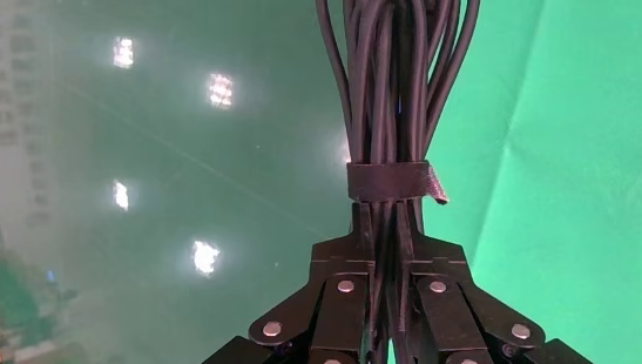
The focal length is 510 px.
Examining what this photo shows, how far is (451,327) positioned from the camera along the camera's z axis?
4.16 inches

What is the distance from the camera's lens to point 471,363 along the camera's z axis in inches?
3.67

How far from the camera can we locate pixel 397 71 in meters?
0.146

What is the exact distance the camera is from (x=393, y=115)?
14.7 cm

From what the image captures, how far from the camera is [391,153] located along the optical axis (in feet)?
0.482
